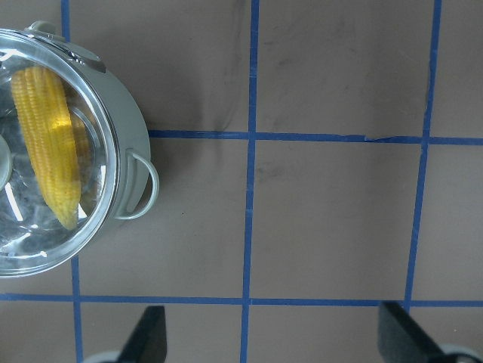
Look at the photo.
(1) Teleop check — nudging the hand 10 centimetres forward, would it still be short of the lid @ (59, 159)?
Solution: yes
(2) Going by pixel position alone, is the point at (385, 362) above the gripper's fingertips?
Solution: No.
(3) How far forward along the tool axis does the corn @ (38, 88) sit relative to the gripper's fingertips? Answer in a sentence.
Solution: Only counting the approach direction, the corn @ (38, 88) is forward of the fingertip plane by 222 millimetres.
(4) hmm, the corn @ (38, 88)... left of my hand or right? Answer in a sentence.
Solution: Horizontally, the corn @ (38, 88) is offset from the gripper to the left.
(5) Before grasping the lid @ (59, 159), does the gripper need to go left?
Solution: yes
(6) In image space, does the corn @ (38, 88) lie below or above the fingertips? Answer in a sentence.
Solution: In the 2D image, the corn @ (38, 88) is above the fingertips.
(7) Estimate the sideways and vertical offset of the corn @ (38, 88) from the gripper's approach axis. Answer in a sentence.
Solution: The sideways and vertical offset from the gripper's axis to the corn @ (38, 88) is 230 millimetres to the left and 137 millimetres up.
